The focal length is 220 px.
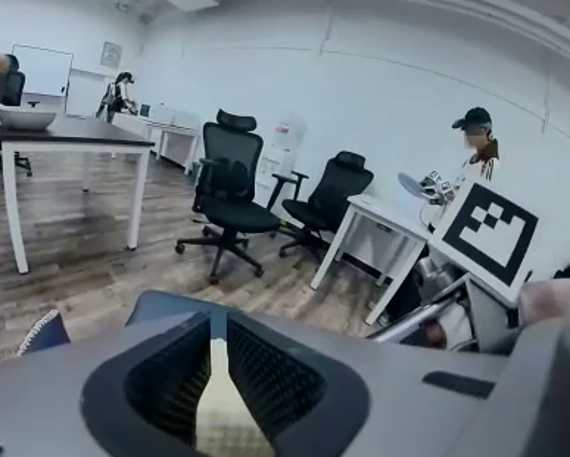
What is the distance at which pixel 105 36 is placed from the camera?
2384 mm

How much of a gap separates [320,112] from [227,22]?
2154mm

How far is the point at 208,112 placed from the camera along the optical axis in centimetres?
287.0

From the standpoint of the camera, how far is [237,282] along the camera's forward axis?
1.454 meters

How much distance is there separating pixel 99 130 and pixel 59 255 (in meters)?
0.795

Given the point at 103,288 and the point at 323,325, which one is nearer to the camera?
the point at 103,288

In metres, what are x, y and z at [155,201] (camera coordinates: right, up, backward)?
(-1.292, 0.264, -1.967)

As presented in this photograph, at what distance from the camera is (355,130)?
2.197 m

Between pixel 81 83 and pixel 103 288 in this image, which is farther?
pixel 81 83

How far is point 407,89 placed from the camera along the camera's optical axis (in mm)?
1918

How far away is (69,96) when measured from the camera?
241.7 centimetres

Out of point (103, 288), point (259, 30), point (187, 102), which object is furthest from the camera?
point (187, 102)

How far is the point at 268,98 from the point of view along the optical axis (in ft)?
8.154

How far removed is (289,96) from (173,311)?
2.577m

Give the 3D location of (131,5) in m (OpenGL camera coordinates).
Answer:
(-2.659, 4.416, -2.378)

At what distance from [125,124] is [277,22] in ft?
8.230

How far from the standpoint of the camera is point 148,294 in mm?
571

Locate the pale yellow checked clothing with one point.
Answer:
(218, 419)
